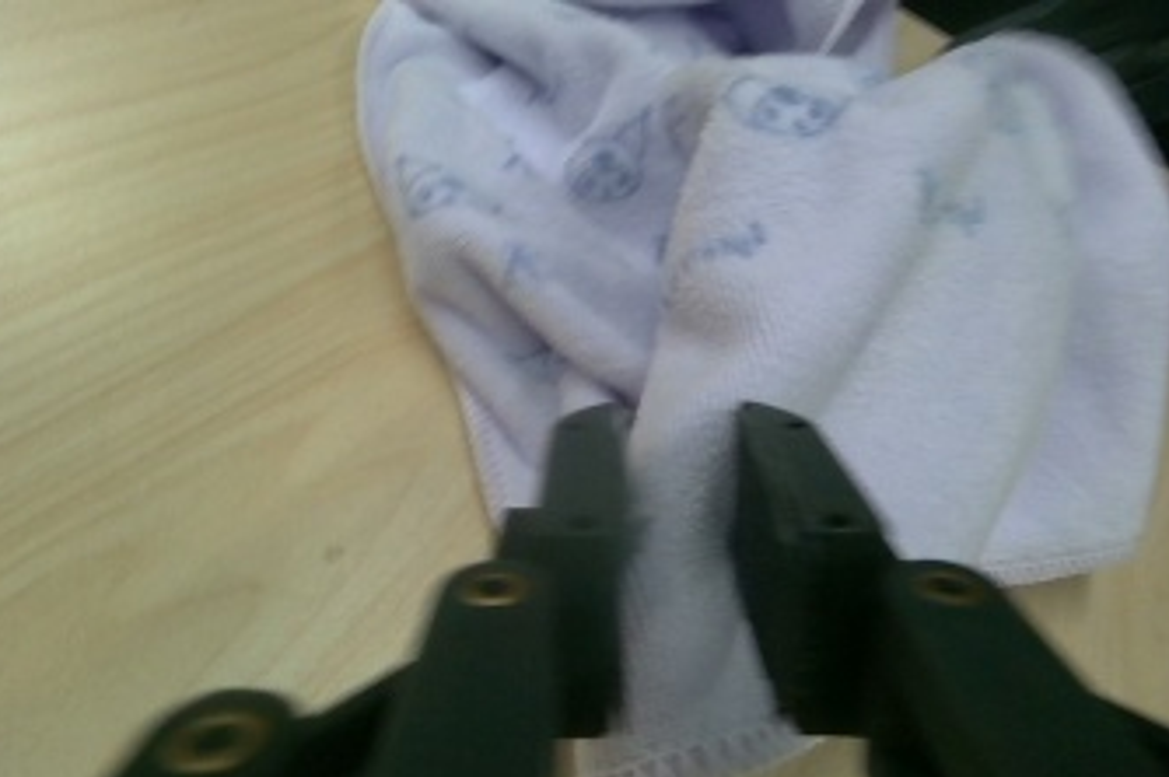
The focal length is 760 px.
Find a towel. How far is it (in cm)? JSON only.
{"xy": [722, 218], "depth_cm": 12.7}
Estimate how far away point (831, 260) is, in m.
0.123
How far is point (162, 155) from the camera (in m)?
0.195
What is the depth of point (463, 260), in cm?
17.4
